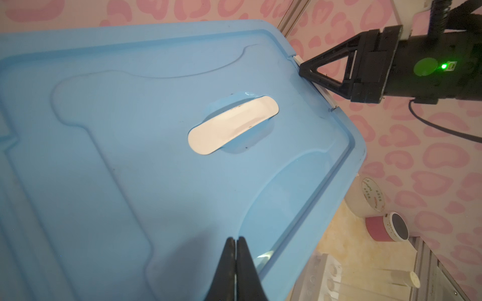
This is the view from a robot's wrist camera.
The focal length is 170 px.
In a straight line, how far is the white latch @ (298, 59) from the fingertips? Answer: 25.7 centimeters
